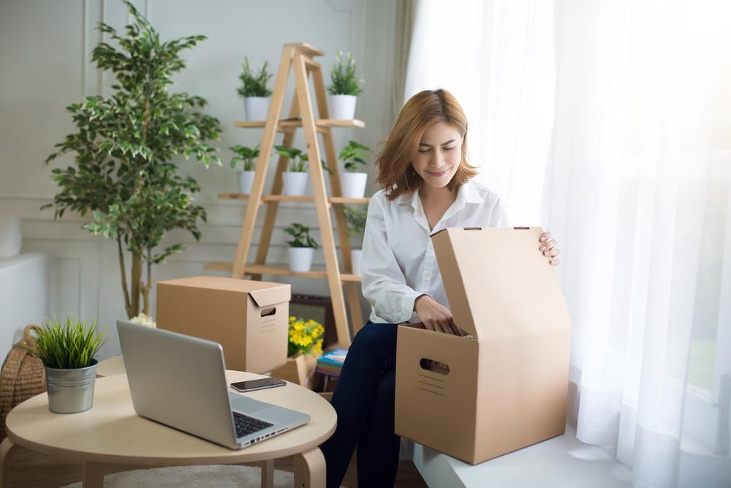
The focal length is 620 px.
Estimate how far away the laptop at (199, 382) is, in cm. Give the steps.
Edges: (121, 353), (309, 421)
True span across the view ≈ 37.6 cm
Apparent span = √((309 − 121)² + (421 − 353)²) = 200 px
Distance from the camera = focal length × true span / apparent span = 620 × 37.6 / 200 = 116.6 cm
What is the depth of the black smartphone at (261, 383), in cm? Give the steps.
Edges: (232, 388), (284, 380)
True span across the view ≈ 12.7 cm
Apparent span = √((284 − 232)² + (388 − 380)²) = 53 px
Distance from the camera = focal length × true span / apparent span = 620 × 12.7 / 53 = 148.6 cm
